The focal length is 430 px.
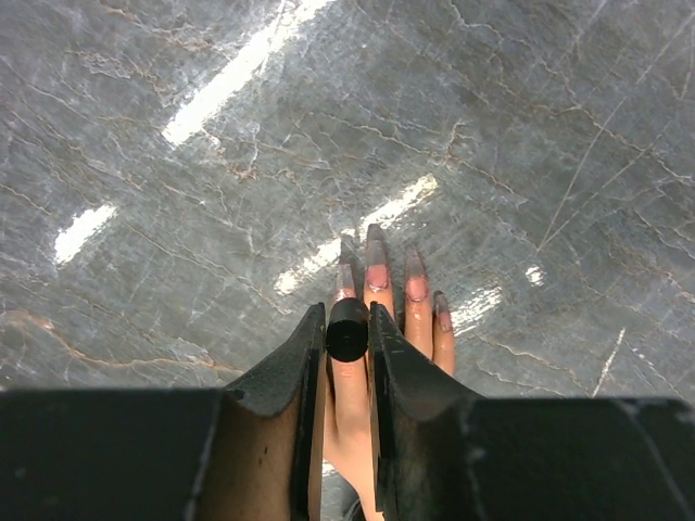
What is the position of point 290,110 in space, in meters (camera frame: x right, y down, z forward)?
(-0.027, -0.064, 0.180)

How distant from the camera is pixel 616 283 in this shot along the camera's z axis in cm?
21.9

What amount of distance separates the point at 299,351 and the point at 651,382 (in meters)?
0.251

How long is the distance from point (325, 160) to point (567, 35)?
0.107m

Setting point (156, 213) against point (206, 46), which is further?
point (156, 213)

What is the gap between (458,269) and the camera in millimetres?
218

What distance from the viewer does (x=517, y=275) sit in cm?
21.8

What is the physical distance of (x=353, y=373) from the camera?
225mm

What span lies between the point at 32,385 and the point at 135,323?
0.338 feet

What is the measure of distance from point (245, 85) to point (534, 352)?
0.679 feet

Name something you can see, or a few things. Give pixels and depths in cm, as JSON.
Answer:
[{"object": "nails", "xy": [377, 264], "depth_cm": 20.2}, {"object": "black round brush cap", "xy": [348, 331], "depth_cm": 14.5}]

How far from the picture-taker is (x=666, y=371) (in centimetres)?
24.9

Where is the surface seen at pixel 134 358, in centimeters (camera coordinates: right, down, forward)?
(-13.6, 6.0, 26.2)

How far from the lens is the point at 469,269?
0.713 feet

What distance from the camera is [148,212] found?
0.208 metres

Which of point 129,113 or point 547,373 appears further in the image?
point 547,373

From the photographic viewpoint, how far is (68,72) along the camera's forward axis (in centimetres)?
17.5

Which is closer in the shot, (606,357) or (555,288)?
(555,288)
